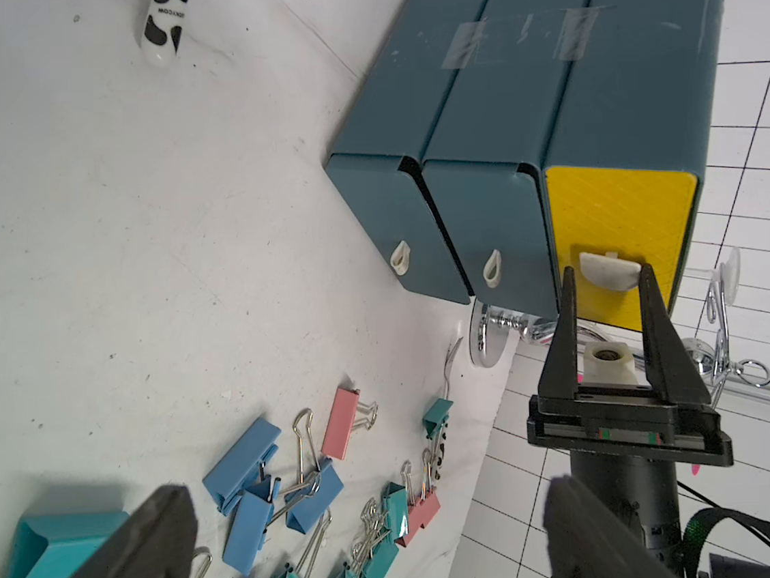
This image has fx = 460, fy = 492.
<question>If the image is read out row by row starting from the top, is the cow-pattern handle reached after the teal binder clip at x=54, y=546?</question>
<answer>no</answer>
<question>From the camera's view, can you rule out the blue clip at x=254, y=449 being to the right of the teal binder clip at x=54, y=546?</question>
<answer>no</answer>
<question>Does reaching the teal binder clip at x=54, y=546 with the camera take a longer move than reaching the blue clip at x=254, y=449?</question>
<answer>no</answer>
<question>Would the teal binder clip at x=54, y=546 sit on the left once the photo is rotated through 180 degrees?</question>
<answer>no</answer>
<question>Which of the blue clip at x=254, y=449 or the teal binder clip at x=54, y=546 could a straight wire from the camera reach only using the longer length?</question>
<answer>the blue clip</answer>
